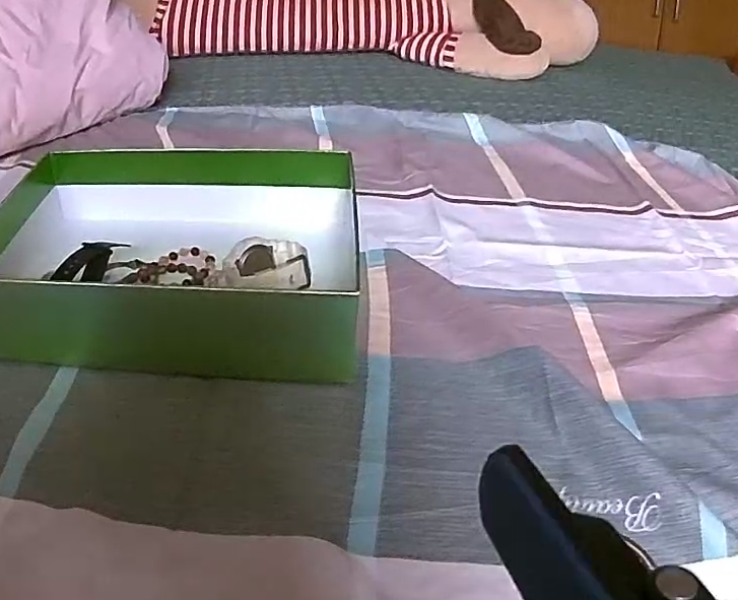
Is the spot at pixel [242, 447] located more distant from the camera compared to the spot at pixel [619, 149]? No.
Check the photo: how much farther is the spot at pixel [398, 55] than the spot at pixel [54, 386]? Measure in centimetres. 67.2 cm.
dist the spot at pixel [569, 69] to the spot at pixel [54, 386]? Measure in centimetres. 104.3 cm.
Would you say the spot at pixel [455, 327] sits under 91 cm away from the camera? Yes.
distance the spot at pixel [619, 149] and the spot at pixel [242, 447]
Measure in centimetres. 62.8 cm.
